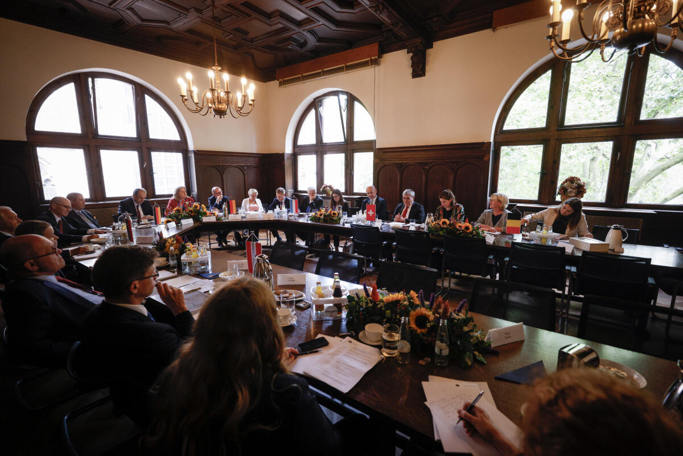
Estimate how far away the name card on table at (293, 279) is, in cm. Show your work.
Edge pixels: (276, 279), (306, 278)
True size ≈ 22.6 cm
Apparent size = √((306 - 276)² + (279 - 278)²) = 30 px
Focal length ≈ 300 px
Distance = focal length × true size / apparent size = 300 × 22.6 / 30 = 226.0 cm
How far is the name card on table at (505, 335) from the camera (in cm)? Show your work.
Edge pixels: (485, 340), (524, 330)
True size ≈ 20.1 cm
Apparent size = √((524 - 485)² + (340 - 330)²) = 40 px
Distance = focal length × true size / apparent size = 300 × 20.1 / 40 = 150.8 cm
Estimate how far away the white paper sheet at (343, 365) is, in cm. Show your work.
Edge pixels: (303, 372), (382, 357)
True size ≈ 35.5 cm
Apparent size = √((382 - 303)² + (372 - 357)²) = 80 px
Distance = focal length × true size / apparent size = 300 × 35.5 / 80 = 133.1 cm
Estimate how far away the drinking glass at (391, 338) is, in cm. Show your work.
Edge pixels: (392, 323), (388, 357)
True size ≈ 15.7 cm
Apparent size = √((392 - 388)² + (357 - 323)²) = 34 px
Distance = focal length × true size / apparent size = 300 × 15.7 / 34 = 138.5 cm
